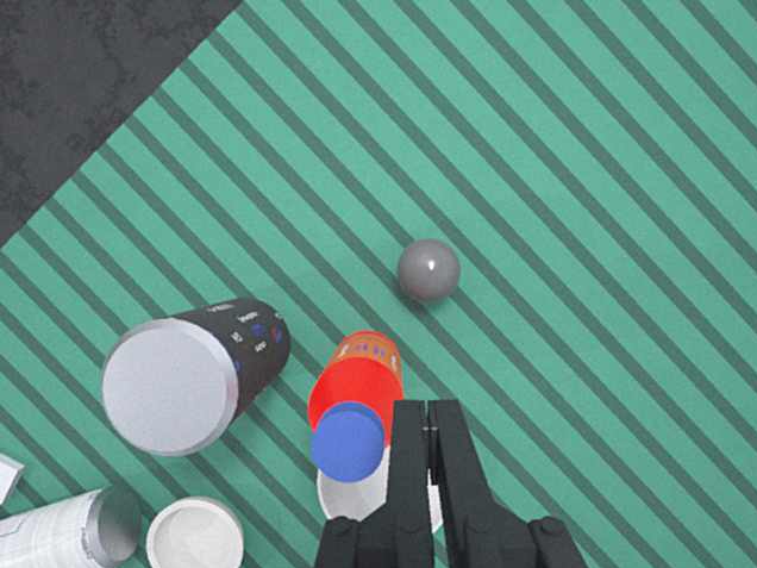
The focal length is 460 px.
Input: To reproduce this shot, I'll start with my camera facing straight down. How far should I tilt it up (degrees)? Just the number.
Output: 4
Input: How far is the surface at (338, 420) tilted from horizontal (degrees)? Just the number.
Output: 1
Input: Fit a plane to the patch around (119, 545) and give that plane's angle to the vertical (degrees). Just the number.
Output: 0
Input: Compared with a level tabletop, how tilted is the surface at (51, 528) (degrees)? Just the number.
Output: 44
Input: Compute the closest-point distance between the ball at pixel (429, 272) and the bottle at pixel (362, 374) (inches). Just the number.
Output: 1.4
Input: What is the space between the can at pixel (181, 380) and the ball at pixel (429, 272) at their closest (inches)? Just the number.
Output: 3.4
